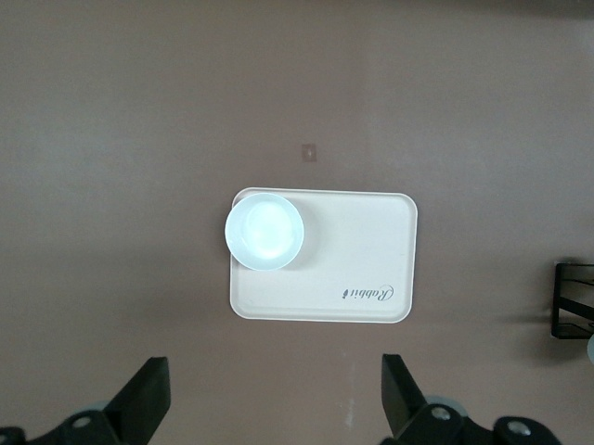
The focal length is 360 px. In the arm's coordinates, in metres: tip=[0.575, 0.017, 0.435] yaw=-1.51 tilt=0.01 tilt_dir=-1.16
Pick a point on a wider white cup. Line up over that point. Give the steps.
Wider white cup: pixel (264, 224)
Spot straight below the gripper: (292, 243)
Offset right in the image ≈ -0.044 m
Offset up in the image ≈ 0.031 m
Image right, in the arm's axes = (cos(yaw), sin(yaw)) = (cos(-1.51), sin(-1.51)) = (0.061, -0.998)
Image up, in the arm's axes = (-sin(yaw), cos(yaw)) = (0.998, 0.061)
Move = offset right · image right + offset up · image up = -0.044 · (0.061, -0.998) + 0.031 · (0.998, 0.061) = (0.028, 0.046) m
Goal = tip + move = (0.575, 0.017) + (0.028, 0.046) = (0.603, 0.063) m
Distance to move = √(0.028² + 0.046²) = 0.054 m
Lined up already (within 0.02 m)? 0.054 ≥ 0.02, so no
